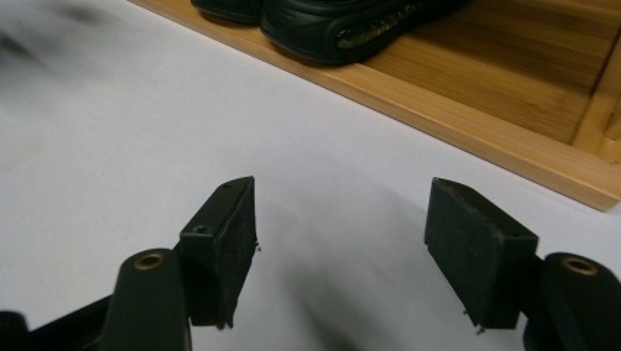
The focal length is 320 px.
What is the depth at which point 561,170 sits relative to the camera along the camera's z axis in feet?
0.438

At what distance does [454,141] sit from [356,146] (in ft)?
0.155

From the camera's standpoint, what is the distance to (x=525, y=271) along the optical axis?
0.220 feet

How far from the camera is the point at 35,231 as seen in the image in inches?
5.65

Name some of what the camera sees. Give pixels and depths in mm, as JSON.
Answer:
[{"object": "sandal soles", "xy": [344, 28], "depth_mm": 169}]

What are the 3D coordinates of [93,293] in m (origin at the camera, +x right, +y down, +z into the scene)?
(-0.086, 0.047, 0.125)

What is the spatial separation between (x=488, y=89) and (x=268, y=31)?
127 mm

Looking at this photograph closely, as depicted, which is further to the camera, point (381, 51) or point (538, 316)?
point (381, 51)

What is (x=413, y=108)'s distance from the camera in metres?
0.161

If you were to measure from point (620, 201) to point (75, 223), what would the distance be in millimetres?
231

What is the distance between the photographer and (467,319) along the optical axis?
0.362 feet

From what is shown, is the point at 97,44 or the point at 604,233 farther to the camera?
the point at 97,44

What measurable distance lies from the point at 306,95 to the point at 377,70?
0.146ft

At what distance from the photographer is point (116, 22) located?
25.4cm

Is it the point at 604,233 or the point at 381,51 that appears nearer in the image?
the point at 604,233

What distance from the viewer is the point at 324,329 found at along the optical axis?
4.40 inches

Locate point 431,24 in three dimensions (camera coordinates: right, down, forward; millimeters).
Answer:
(82, -102, 214)

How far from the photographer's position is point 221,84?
19.8 centimetres
